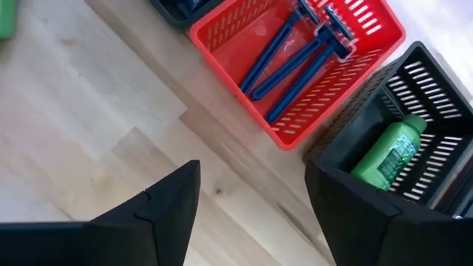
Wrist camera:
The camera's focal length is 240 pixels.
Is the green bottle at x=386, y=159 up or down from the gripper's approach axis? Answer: down
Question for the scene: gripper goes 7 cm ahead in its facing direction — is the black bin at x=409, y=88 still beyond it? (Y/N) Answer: Y
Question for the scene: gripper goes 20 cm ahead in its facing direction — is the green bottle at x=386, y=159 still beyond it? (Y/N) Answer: N
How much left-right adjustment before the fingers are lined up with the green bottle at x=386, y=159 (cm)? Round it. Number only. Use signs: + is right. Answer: 14
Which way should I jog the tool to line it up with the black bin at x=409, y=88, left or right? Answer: right
